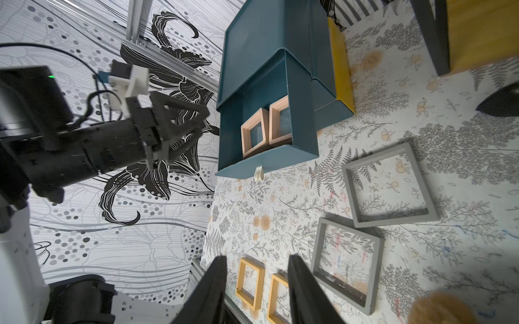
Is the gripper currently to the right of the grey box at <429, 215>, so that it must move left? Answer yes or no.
No.

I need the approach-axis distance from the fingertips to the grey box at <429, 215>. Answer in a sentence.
The grey box at <429, 215> lies ahead of the gripper tips, along the gripper axis, by 12.7 cm.

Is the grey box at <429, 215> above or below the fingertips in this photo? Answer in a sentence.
The grey box at <429, 215> appears above the fingertips in the photo.

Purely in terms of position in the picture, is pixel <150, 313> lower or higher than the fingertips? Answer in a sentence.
Pixel <150, 313> is lower in the picture.

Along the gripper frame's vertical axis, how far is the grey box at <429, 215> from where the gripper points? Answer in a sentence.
The TCP, moving up or down in the gripper frame to center on the grey box at <429, 215>, needs to go 8.1 cm down.

